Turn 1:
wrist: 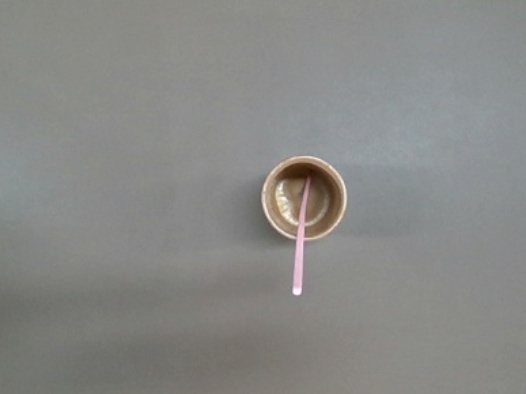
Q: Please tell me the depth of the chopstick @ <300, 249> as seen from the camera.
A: Approximately 46.7 centimeters
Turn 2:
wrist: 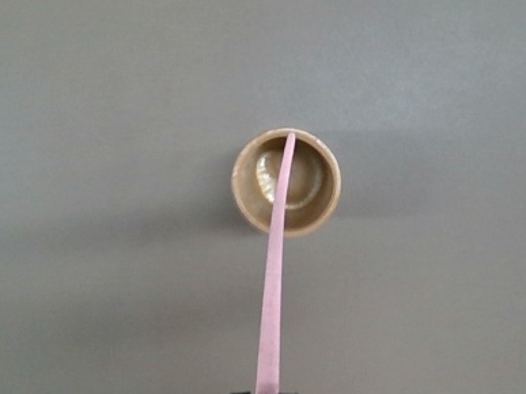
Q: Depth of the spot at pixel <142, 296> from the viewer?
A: Approximately 54.6 centimeters
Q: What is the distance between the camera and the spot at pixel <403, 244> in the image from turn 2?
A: Approximately 52.0 centimeters
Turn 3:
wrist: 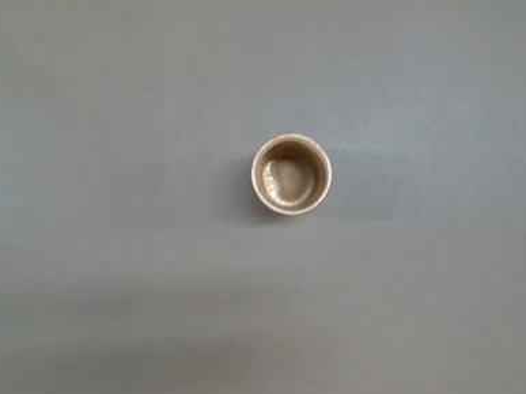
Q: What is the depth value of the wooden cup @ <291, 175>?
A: Approximately 65.9 centimeters
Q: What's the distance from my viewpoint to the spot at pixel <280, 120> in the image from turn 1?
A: Approximately 63.3 centimeters
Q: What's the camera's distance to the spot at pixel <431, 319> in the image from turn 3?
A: Approximately 65.6 centimeters
